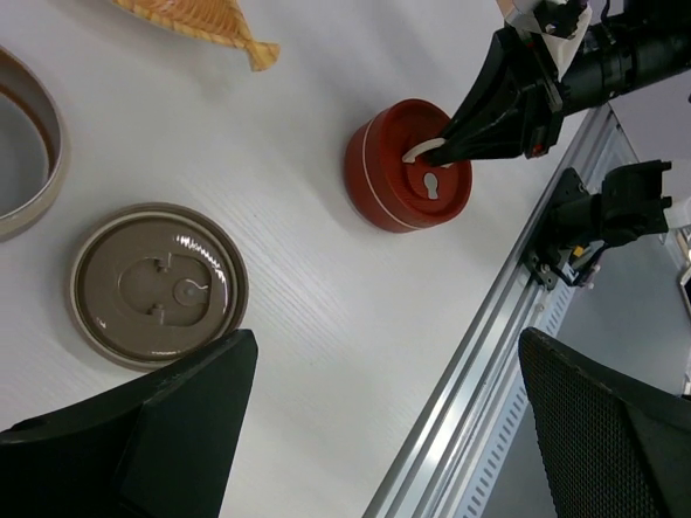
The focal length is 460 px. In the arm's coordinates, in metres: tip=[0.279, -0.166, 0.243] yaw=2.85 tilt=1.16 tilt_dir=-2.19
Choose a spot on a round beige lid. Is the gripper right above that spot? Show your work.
Round beige lid: pixel (159, 275)
Spot straight below the gripper: (197, 353)
Offset right in the picture ≈ -0.032 m
Offset up in the picture ≈ 0.053 m
Picture right, in the arm's axes = (cos(yaw), sin(yaw)) = (cos(2.85), sin(2.85)) = (-0.958, 0.287)
Picture up, in the arm's axes = (-sin(yaw), cos(yaw)) = (-0.287, -0.958)
Move = offset right × picture right + offset up × picture up = -0.032 × (-0.958, 0.287) + 0.053 × (-0.287, -0.958) = (0.015, -0.060) m
Target = tip + move = (0.279, -0.166) + (0.015, -0.060) = (0.294, -0.226) m
Length of the move = √(0.015² + (-0.060)²) = 0.062 m
Lined up (within 0.02 m)? 0.062 ≥ 0.02, so no
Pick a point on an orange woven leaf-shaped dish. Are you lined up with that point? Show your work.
Orange woven leaf-shaped dish: pixel (208, 20)
Spot straight below the gripper: (197, 353)
Offset right in the picture ≈ -0.019 m (as if seen from straight overhead; perspective puts the point's pixel right of the landing spot)
Offset up in the picture ≈ 0.242 m
Picture right, in the arm's axes = (cos(yaw), sin(yaw)) = (cos(2.85), sin(2.85)) = (-0.958, 0.287)
Picture up, in the arm's axes = (-sin(yaw), cos(yaw)) = (-0.287, -0.958)
Move = offset right × picture right + offset up × picture up = -0.019 × (-0.958, 0.287) + 0.242 × (-0.287, -0.958) = (-0.051, -0.237) m
Target = tip + move = (0.279, -0.166) + (-0.051, -0.237) = (0.228, -0.403) m
Length of the move = √((-0.051)² + (-0.237)²) = 0.242 m
Lined up (within 0.02 m)? 0.242 ≥ 0.02, so no
